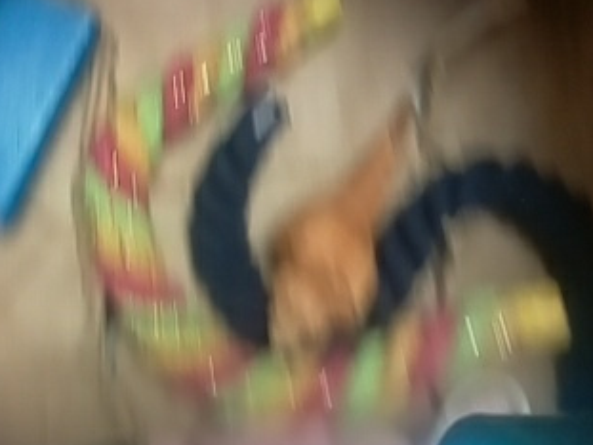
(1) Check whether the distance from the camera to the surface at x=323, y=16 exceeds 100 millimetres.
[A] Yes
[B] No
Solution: A
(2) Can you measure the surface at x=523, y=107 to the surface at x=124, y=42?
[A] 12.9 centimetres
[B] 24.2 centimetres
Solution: A
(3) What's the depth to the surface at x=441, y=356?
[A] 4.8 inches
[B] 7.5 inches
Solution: B
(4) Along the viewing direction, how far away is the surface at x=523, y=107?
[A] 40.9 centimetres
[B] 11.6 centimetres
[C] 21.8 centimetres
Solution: C
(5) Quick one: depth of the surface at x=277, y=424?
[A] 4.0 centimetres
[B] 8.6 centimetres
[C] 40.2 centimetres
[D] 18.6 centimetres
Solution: D
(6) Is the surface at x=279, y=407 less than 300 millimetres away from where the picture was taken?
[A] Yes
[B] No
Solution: A
